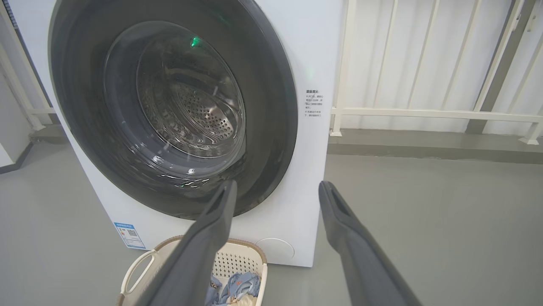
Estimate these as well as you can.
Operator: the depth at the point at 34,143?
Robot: Roughly 151.1cm from the viewpoint.
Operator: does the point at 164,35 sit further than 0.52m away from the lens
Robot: No
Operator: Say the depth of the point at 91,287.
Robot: The camera is 56.1cm from the point at 91,287.
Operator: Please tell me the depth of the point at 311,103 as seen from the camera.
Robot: It's about 35.6cm away.
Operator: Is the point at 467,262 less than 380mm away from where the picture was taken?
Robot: No
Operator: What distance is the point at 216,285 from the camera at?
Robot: 51.8cm, roughly.
